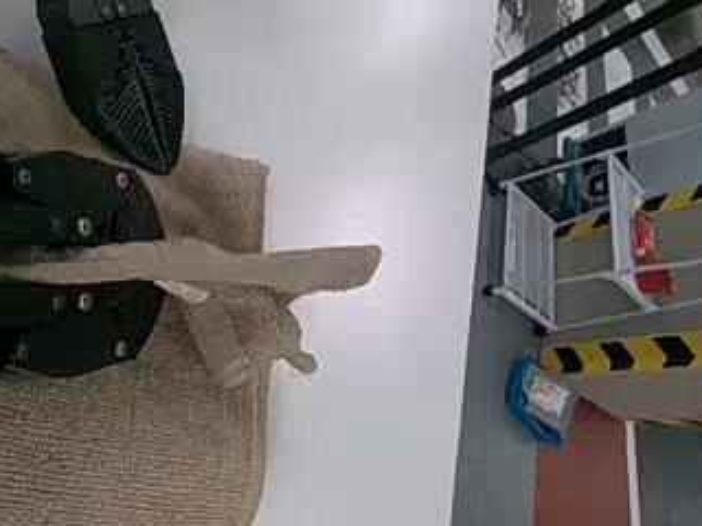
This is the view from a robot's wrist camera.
The depth of point x=661, y=150 is two hundred eight centimetres.
Point x=235, y=393 is more remote from the camera than point x=3, y=410 by seven centimetres.
Point x=148, y=69 has a depth from the camera of twenty-three centimetres.
Of point x=435, y=446 and point x=200, y=123, the camera is farther from point x=435, y=446.
Relative to the camera, point x=604, y=178 sits at a depth of two hundred thirty-one centimetres.
The estimated distance from point x=3, y=410 to point x=604, y=178 is two hundred fifty-six centimetres.
